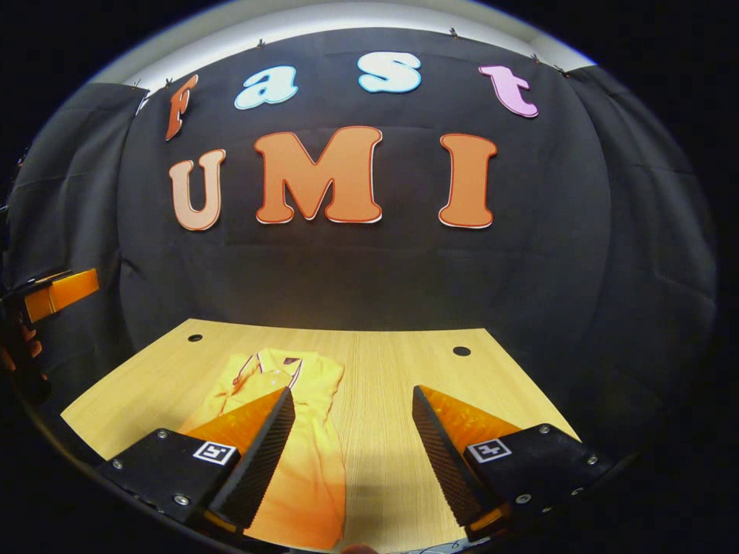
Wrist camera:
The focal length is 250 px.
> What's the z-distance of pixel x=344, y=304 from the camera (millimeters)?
around 724 millimeters
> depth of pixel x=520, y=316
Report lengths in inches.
around 28 inches
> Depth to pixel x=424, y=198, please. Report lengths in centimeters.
around 61 centimeters
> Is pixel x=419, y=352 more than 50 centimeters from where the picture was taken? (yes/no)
yes
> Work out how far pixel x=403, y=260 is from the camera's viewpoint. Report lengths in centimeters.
around 67 centimeters
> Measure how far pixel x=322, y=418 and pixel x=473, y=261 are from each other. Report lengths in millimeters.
around 586 millimeters
